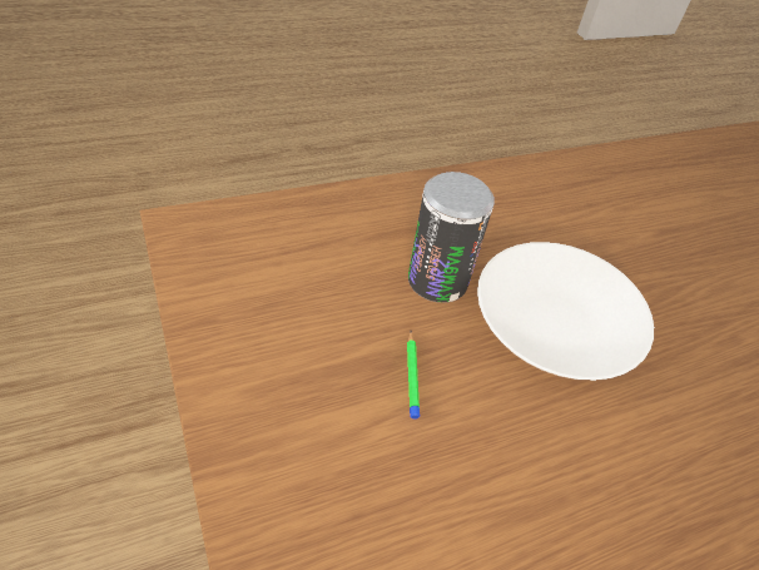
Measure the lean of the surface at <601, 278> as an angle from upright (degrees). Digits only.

45

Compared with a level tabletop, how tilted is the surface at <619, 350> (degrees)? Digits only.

35

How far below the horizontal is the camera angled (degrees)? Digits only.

47

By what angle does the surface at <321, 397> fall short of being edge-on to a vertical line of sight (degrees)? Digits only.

90

